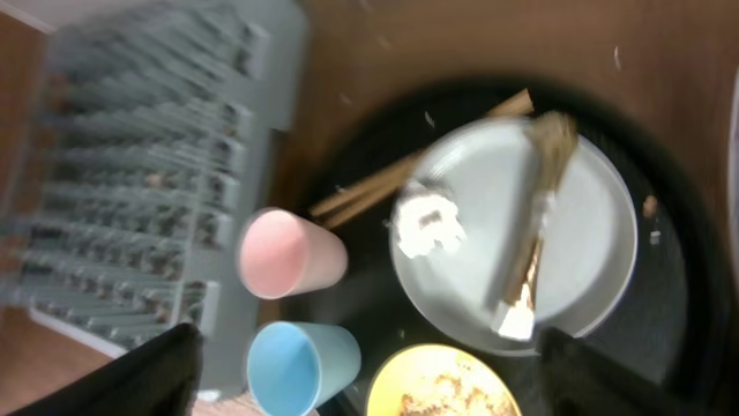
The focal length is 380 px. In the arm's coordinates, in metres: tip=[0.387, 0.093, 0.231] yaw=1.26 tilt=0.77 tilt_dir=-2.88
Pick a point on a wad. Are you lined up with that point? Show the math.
Wad: pixel (426, 225)
Spot straight below the gripper: (502, 303)
Gap right in the picture ≈ -0.066 m
Gap up in the picture ≈ 0.068 m
Picture right, in the arm's axes = (cos(yaw), sin(yaw)) = (cos(1.26), sin(1.26)) = (0.306, 0.952)
Picture up, in the arm's axes = (-sin(yaw), cos(yaw)) = (-0.952, 0.306)
Move = gap right * picture right + gap up * picture up = -0.066 * (0.306, 0.952) + 0.068 * (-0.952, 0.306) = (-0.085, -0.042) m
New position = tip + move = (0.387, 0.093) + (-0.085, -0.042) = (0.302, 0.051) m
Length of the move = sqrt((-0.085)^2 + (-0.042)^2) = 0.095 m
Lined up (within 0.02 m)? 0.095 >= 0.02, so no
